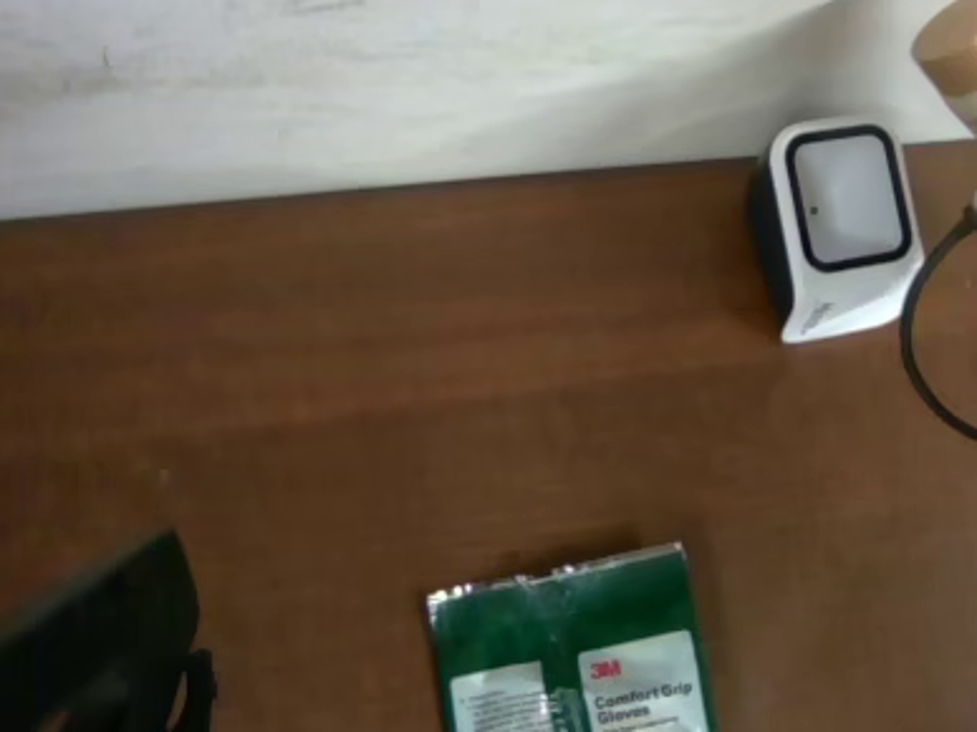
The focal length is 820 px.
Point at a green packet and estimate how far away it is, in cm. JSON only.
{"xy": [569, 644], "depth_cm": 43.8}
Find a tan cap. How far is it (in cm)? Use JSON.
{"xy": [968, 49], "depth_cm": 38.9}
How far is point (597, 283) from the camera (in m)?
0.540
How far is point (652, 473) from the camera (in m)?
0.495
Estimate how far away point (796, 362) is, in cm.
53.5
